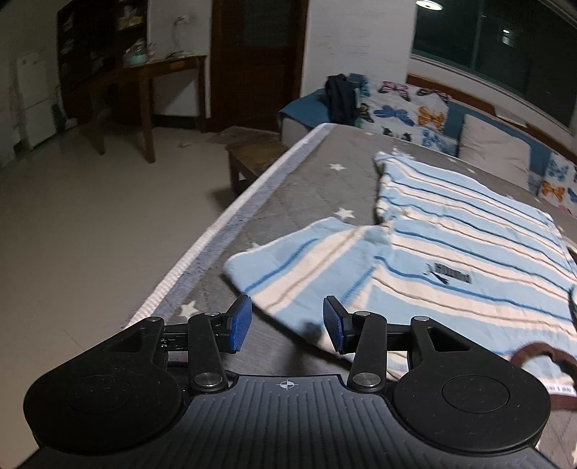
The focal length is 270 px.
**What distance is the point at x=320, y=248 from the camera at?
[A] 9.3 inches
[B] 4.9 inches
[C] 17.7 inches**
A

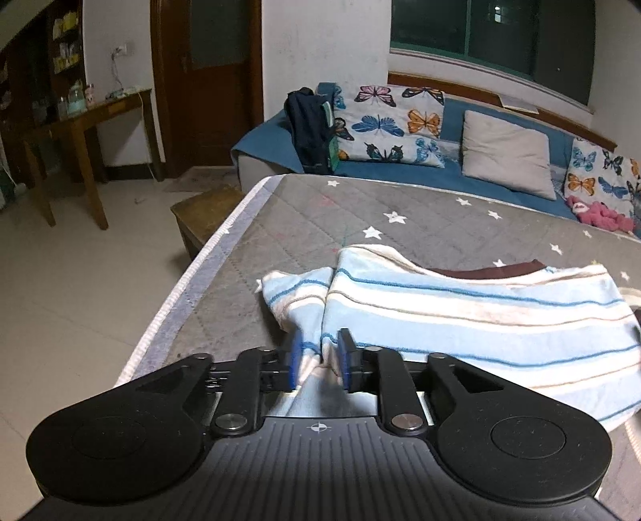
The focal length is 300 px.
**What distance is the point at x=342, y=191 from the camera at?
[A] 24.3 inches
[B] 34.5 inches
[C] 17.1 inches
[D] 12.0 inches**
C

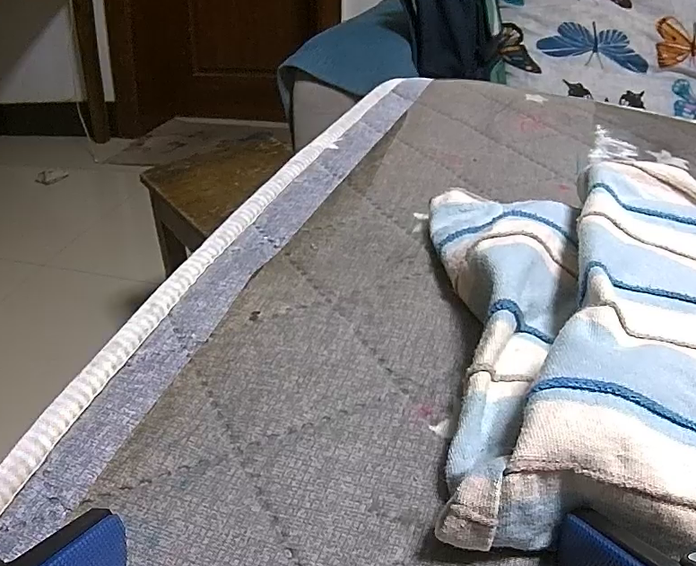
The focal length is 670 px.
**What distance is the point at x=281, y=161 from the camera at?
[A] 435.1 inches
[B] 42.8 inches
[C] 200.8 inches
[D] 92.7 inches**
B

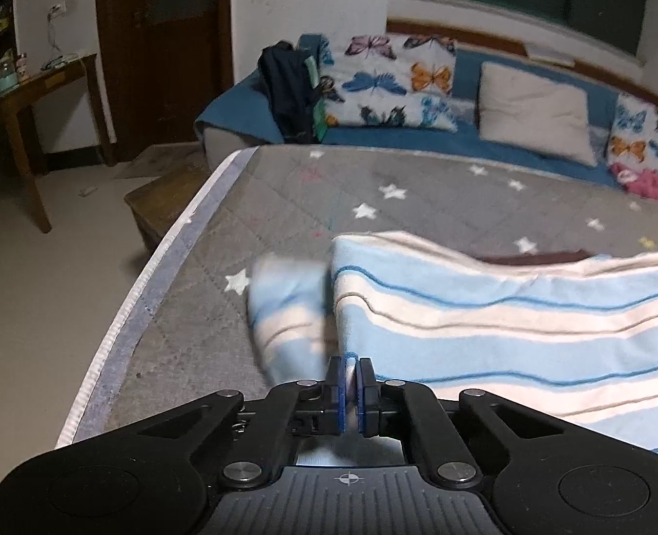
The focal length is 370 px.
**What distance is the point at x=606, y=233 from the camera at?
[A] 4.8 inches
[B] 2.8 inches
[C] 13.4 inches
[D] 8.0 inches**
C

